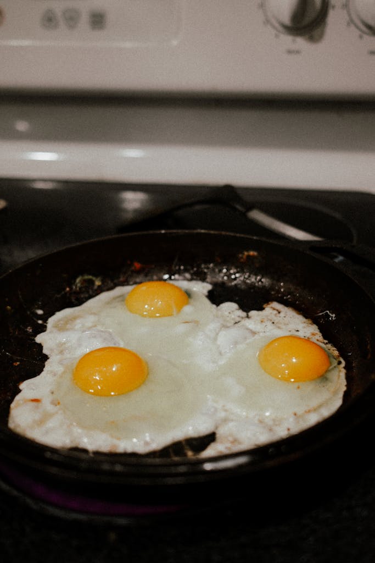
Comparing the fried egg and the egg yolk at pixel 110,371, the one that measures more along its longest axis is the fried egg.
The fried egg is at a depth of forty-one centimetres.
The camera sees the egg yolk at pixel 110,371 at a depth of forty centimetres.
